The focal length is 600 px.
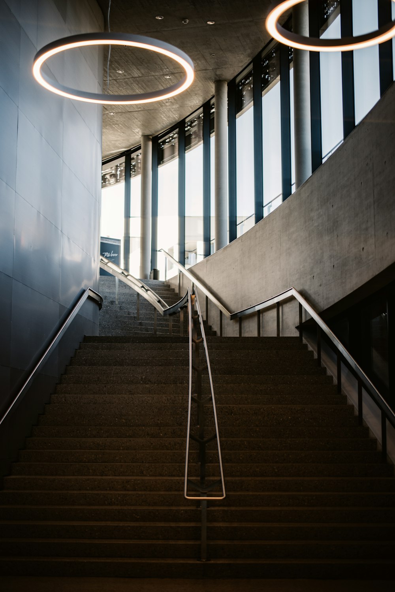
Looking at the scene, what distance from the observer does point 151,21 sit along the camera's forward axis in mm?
12828

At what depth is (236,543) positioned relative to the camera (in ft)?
16.7

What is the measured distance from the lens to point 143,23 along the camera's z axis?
12883 millimetres

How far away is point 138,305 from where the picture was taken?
42.8 ft

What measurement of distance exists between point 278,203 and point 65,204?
5.88 meters

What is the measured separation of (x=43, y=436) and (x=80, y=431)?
0.45 metres

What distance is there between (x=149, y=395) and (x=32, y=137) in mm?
3423

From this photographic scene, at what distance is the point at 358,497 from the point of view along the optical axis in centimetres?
573

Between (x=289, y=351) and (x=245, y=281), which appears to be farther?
(x=245, y=281)

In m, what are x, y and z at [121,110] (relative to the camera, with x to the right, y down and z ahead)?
(-2.22, -5.45, 17.75)

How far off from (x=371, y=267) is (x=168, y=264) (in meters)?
11.5

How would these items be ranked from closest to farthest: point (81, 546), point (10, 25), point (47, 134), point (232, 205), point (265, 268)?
point (81, 546) → point (10, 25) → point (47, 134) → point (265, 268) → point (232, 205)

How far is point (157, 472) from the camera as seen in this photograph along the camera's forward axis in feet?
20.2

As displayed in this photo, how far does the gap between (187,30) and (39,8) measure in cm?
633

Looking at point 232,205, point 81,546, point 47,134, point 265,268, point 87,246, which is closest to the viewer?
point 81,546

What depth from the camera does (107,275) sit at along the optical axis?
20.1 metres

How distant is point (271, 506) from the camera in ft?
18.6

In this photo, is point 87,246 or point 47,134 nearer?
point 47,134

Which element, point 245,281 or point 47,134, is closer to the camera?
point 47,134

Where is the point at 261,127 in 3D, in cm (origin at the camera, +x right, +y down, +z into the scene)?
(153, -401, 1436)

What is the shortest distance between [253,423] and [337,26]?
7.58 m

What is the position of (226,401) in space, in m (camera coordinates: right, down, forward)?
(0.36, 1.29, 7.43)

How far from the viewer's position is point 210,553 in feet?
16.6
